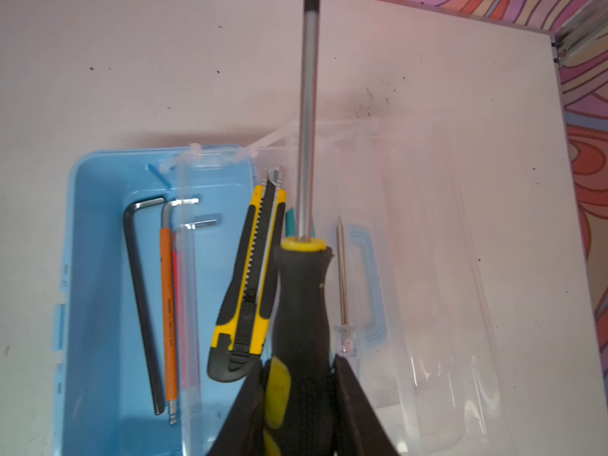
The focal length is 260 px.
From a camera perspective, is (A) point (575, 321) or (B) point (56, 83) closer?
(B) point (56, 83)

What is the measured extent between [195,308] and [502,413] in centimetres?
36.0

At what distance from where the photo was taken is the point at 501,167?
0.361 metres

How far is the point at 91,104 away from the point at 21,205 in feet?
0.427

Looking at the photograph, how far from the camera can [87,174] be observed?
22.0 cm

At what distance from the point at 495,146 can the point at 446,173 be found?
90 mm

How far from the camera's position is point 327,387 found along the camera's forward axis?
0.080 metres

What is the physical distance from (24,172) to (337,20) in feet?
1.424

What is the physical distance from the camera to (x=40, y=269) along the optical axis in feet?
0.837

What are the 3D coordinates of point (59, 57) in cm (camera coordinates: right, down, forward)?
(-30.0, -19.7, 30.2)

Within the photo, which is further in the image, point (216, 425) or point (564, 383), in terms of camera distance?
point (564, 383)

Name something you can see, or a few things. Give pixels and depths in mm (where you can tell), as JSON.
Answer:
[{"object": "yellow-and-black utility knife", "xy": [250, 284], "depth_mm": 195}, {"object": "slim clear-handled screwdriver", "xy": [342, 276]}, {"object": "large screwdriver", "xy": [303, 308]}, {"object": "thinner red hex key", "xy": [177, 295], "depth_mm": 265}, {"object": "black hex key", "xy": [139, 300], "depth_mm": 257}]

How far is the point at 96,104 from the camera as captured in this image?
29.7cm

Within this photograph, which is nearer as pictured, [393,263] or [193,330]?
[193,330]

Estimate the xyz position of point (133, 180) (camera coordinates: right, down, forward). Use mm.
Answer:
(-176, -46, 257)

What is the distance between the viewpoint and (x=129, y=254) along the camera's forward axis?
0.867ft

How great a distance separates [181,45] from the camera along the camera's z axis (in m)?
0.328

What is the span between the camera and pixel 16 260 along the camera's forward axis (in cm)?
25.3
